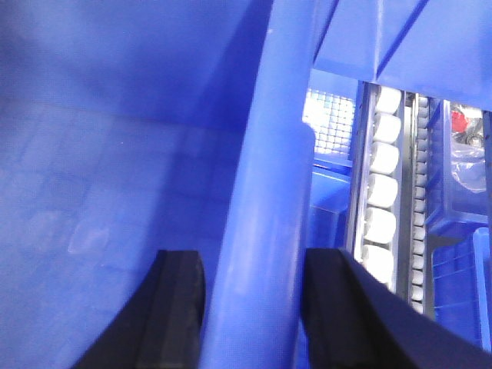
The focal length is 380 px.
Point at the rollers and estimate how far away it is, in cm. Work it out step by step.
Pixel: (380, 192)
Edge pixels: (367, 184), (398, 186)
Span in pixels = √((398 - 367)² + (186 - 184)²) = 31 px
Real span ≈ 3.0 cm
Depth = focal length × real span / span in pixels = 380 × 3.0 / 31 = 36.8 cm
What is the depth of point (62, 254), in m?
0.269
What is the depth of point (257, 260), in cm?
10.1
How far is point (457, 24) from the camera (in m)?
0.333
